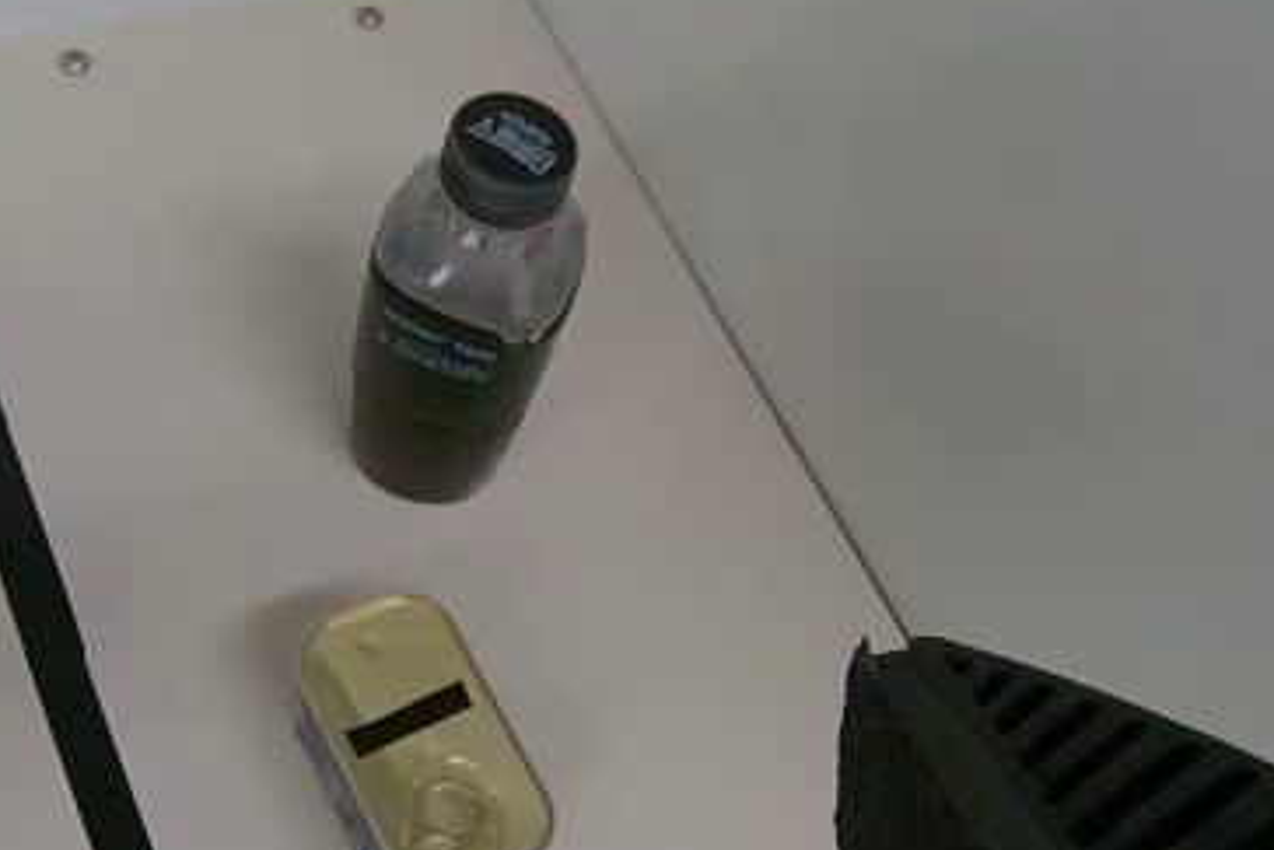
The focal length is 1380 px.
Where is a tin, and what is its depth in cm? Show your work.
Location: (418, 750)
Opposite edges: (336, 795), (499, 706)
Size in the image = √((499 - 336)² + (795 - 706)²) = 186 px
Physical size ≈ 6.0 cm
Distance from the camera = focal length · physical size / size in the image = 1380 · 6.0 / 186 = 44.5 cm
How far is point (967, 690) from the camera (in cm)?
10.1
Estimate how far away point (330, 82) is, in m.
0.626
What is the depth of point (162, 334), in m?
0.546
